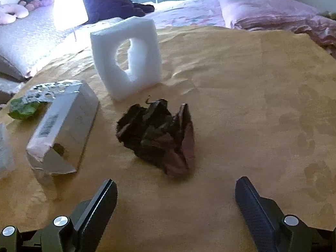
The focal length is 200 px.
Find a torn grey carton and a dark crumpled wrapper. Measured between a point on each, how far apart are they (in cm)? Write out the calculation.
Torn grey carton: at (65, 128), depth ≈ 14.4 cm
Dark crumpled wrapper: at (157, 133), depth ≈ 12.2 cm
Offset in the image plane ≈ 8.0 cm
Depth offset = 14.4 − 12.2 = 2.2 cm
Straight-line distance = √(offset in the image plane² + depth offset²) = √(8.0² + 2.2²) = 8.3 cm
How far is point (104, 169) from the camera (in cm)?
14.5
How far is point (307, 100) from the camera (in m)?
0.175
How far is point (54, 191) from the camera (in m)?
0.132
